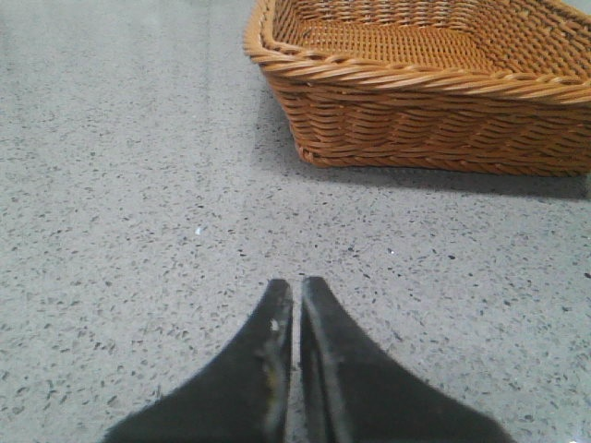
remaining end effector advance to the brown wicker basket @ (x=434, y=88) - 0.106 m
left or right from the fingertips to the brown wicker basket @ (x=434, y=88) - right
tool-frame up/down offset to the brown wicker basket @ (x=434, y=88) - up 0.049 m
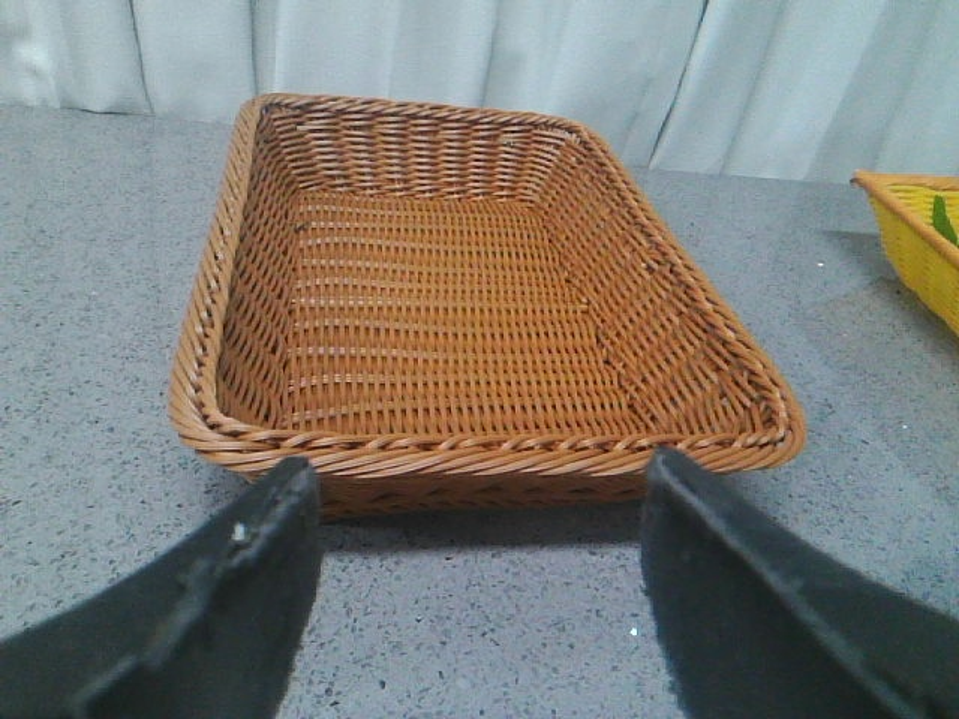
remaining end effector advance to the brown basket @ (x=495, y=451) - 0.128 m
